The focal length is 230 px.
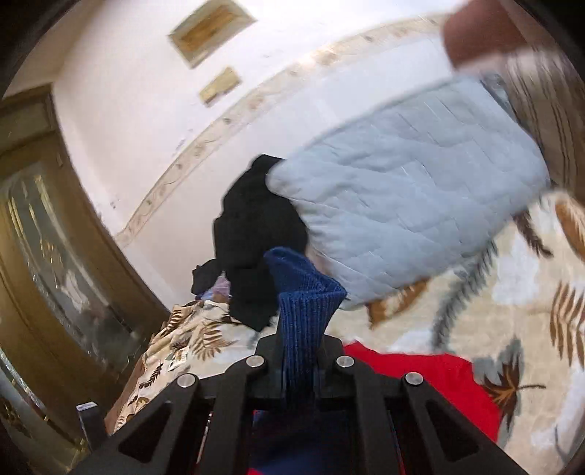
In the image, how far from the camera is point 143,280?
112.5 centimetres

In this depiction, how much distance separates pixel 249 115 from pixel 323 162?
465 millimetres

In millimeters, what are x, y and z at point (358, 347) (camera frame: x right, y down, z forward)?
(89, 129, 298)

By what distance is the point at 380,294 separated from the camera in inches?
13.93

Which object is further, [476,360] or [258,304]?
[258,304]

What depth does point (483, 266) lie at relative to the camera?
0.27m

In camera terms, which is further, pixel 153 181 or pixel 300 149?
pixel 153 181

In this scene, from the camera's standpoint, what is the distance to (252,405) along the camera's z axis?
0.06 meters

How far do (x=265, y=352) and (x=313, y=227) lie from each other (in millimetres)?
351

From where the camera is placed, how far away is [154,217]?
38.60 inches

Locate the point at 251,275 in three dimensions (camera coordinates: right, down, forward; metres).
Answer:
(-0.111, 0.043, 0.545)

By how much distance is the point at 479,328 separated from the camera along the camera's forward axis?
21.3 centimetres

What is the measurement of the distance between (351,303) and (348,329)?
45mm

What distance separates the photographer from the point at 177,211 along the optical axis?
0.93 meters

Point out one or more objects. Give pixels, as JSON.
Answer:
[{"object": "wooden glass-panelled door", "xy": [48, 238]}, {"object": "blue ribbed sleeve cuff", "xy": [304, 303]}]

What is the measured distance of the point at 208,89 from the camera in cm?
63.5

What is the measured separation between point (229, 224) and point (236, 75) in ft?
1.86

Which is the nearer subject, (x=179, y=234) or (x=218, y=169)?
(x=218, y=169)
